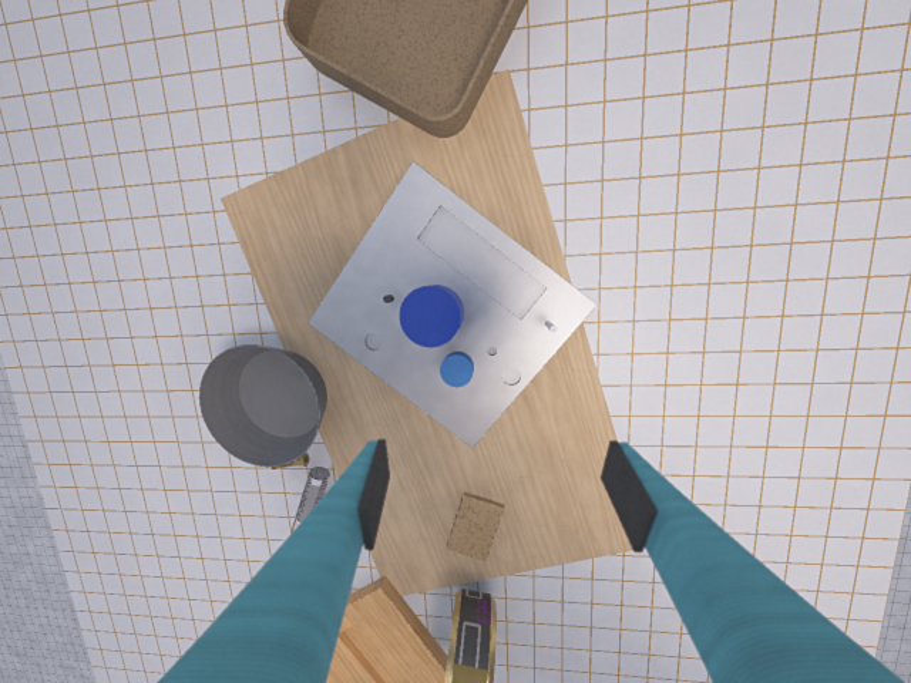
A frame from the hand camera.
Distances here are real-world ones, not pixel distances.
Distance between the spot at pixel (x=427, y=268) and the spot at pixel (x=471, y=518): 8.6 inches
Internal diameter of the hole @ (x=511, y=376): 0.6 inches
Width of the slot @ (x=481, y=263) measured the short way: 1.2 inches
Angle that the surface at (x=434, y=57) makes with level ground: 0 deg
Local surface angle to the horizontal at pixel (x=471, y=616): 84 deg
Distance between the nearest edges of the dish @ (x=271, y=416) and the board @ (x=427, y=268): 1.1 inches
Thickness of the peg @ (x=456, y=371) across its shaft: 1.0 inches
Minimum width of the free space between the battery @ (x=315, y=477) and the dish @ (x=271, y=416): 1.1 inches
